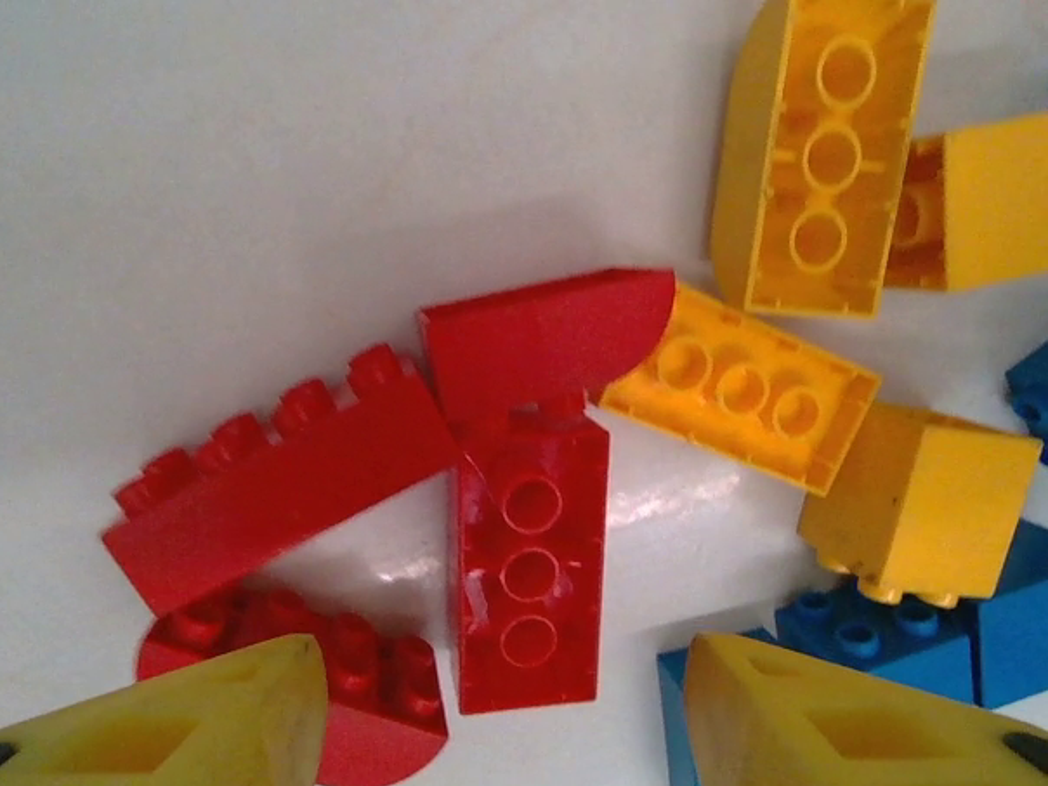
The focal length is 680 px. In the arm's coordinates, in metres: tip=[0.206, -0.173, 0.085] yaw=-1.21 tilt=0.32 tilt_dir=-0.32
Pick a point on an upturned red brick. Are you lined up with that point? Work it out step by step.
Upturned red brick: pixel (528, 563)
Going straight down, the gripper lands at: (454, 538)
Error right in the picture: about 0.016 m
Error up in the picture: about -0.008 m
Picture right, in the arm's axes = (cos(yaw), sin(yaw)) = (cos(-1.21), sin(-1.21)) = (0.353, -0.936)
Picture up, in the arm's axes = (-sin(yaw), cos(yaw)) = (0.936, 0.353)
Move = error right * picture right + error up * picture up = 0.016 * (0.353, -0.936) + (-0.008) * (0.936, 0.353) = (-0.002, -0.018) m
Goal = tip + move = (0.206, -0.173) + (-0.002, -0.018) = (0.204, -0.191) m
Distance to move = sqrt((-0.002)^2 + (-0.018)^2) = 0.018 m
Lined up (within 0.02 m)? 0.018 < 0.02, so yes
